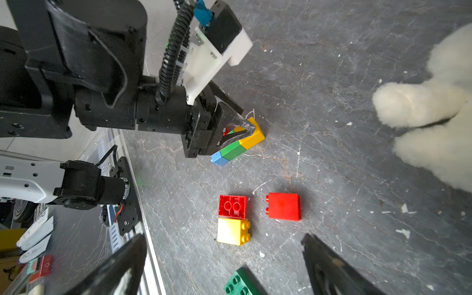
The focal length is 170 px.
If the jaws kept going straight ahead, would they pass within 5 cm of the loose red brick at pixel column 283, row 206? no
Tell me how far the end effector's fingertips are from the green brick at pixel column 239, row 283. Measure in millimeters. 185 mm
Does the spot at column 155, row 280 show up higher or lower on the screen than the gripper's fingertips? lower
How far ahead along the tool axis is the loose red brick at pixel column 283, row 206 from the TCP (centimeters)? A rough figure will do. 10 cm
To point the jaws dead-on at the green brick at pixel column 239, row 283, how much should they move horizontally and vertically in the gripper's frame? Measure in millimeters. right 15 mm; down 173 mm
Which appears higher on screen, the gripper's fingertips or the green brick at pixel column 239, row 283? the gripper's fingertips
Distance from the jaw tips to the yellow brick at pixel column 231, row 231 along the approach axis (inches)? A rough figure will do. 4 in
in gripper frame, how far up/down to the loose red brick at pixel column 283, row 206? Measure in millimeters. down 76 mm
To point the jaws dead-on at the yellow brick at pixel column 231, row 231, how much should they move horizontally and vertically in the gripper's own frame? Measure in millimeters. right 5 mm; down 124 mm
